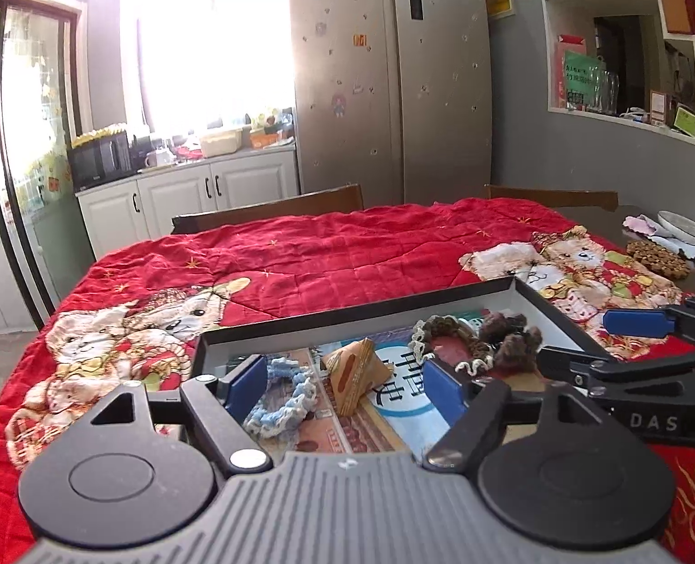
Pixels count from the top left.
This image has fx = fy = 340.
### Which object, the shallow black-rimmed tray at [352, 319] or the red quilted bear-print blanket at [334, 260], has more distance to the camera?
red quilted bear-print blanket

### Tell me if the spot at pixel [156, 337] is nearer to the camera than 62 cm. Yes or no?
Yes

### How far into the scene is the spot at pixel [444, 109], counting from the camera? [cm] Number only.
132.0

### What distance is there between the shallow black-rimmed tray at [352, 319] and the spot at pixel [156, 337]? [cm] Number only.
22.3

